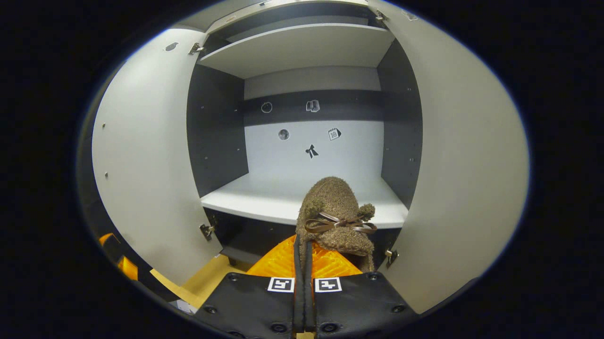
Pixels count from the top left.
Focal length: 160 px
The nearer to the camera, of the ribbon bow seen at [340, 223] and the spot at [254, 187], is the ribbon bow seen at [340, 223].
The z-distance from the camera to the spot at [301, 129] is 0.49 m.
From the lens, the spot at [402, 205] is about 0.28 m away.
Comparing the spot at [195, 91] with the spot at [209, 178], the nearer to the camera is the spot at [195, 91].
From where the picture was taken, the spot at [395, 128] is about 0.32 m away.
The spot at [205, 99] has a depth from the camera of 0.31 m.
